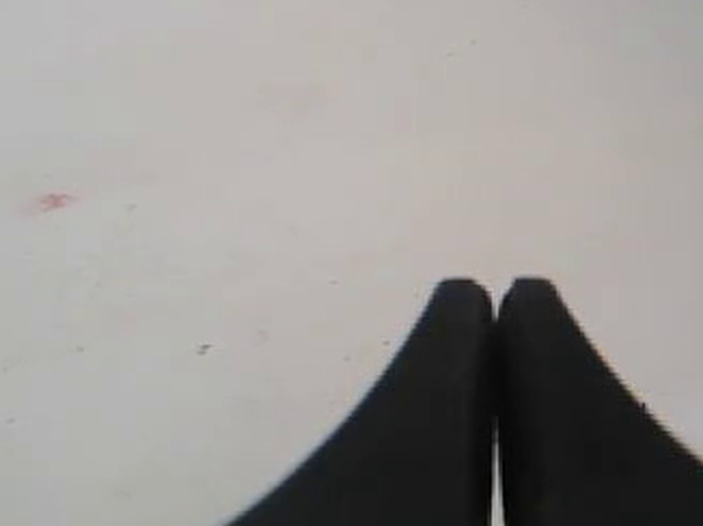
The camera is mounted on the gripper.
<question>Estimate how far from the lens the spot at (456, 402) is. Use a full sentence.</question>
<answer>Along the camera's viewing axis, the spot at (456, 402) is 9.0 centimeters out.</answer>
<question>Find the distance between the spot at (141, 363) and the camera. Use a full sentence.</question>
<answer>Measured from the camera, the spot at (141, 363) is 38.6 centimeters away.</answer>
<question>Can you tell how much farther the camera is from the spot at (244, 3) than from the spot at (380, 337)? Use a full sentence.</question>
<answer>Seen from the camera, the spot at (244, 3) lies further off than the spot at (380, 337) by about 20.0 centimeters.</answer>
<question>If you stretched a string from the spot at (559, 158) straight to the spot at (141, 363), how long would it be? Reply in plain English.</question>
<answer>Straight-line distance, the spot at (559, 158) to the spot at (141, 363): 17.5 centimeters.</answer>
